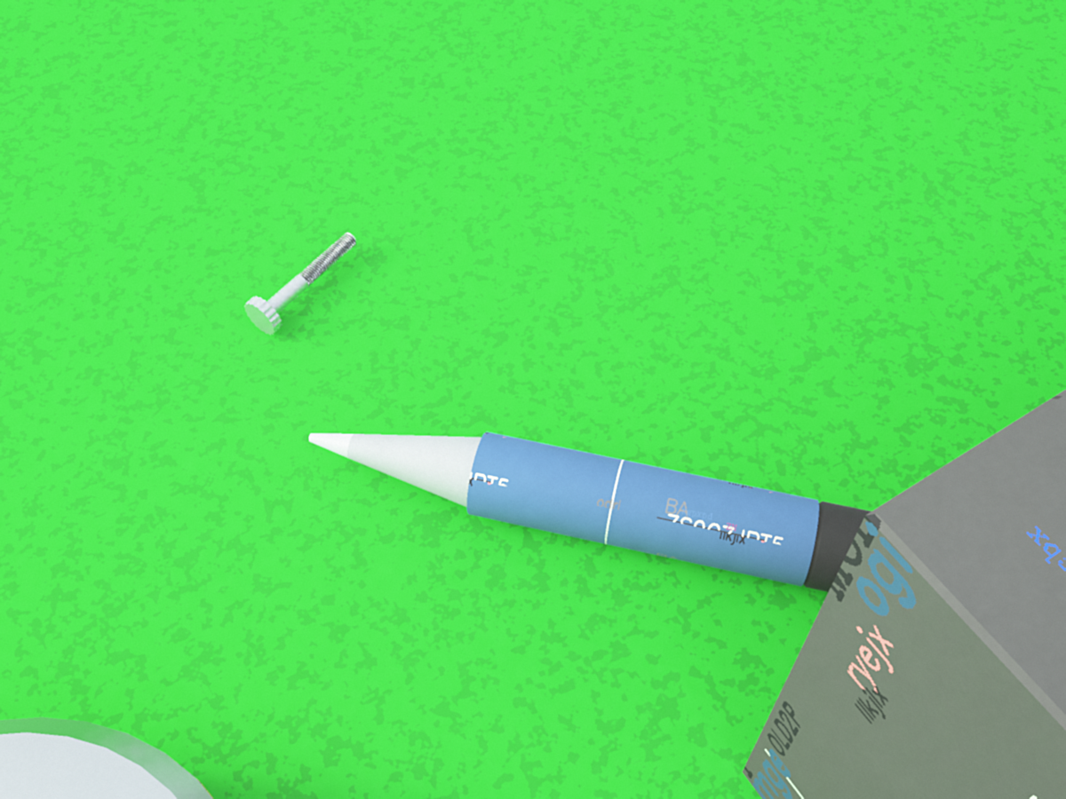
How far from pixel [460, 528] is the bolt seen at [295, 287]? No need to be exact. Answer: Approximately 75 mm.
what depth is pixel [292, 356] at
No need to be exact. Answer: The depth is 270 mm.
Is the marker seen at [620, 502] nearer to the camera than the bolt seen at [295, 287], or the other way round? Answer: It's the marker.
Judge whether pixel [68, 70] lies more than 800 mm away from the camera. Answer yes or no. Answer: no
If you measured from the camera, would pixel [355, 502] or pixel [118, 763] be closer? Answer: Going with pixel [118, 763].
what is distance between the marker seen at [620, 502] and pixel [292, 356]
No need to be exact. Answer: Close to 91 mm.
Which is nearer to the camera, would you say: pixel [974, 684] or pixel [460, 528]? Answer: It looks like pixel [974, 684] is nearer.
How far would I have to move to get from pixel [68, 70] to pixel [118, 763] in a straight line? No need to be exact. Answer: Around 226 mm, point to point.
